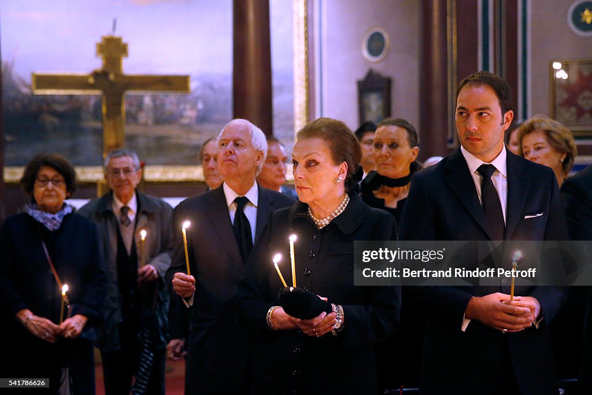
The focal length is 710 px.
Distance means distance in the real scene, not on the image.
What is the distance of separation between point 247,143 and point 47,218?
1.41 metres

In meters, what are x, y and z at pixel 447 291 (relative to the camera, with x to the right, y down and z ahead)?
(0.60, 0.37, 2.81)

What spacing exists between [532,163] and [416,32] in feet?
28.8

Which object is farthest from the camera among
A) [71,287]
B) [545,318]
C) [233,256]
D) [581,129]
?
[581,129]

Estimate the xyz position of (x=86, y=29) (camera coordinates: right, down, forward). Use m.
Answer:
(-3.26, -2.62, 11.05)

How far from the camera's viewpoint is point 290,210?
2.89 m

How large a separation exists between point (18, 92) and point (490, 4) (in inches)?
278

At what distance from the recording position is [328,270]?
2717mm

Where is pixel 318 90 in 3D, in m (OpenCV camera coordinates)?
(0.38, -1.83, 12.14)

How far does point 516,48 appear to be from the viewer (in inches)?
395

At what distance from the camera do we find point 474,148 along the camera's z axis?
2928mm

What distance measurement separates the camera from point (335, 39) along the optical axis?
12.1 meters

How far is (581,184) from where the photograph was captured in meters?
3.30

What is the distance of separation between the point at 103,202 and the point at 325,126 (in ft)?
9.46

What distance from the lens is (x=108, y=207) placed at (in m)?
5.20

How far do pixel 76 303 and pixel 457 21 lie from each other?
7.49 metres

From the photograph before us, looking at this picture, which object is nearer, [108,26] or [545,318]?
[545,318]

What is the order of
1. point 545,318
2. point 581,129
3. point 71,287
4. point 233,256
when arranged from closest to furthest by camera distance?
point 545,318, point 233,256, point 71,287, point 581,129

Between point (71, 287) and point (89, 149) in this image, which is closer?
point (71, 287)

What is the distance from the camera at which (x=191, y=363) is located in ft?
11.4

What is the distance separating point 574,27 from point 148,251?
7.45m

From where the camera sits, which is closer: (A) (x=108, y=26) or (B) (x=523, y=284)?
(B) (x=523, y=284)

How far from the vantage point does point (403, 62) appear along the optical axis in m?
11.4
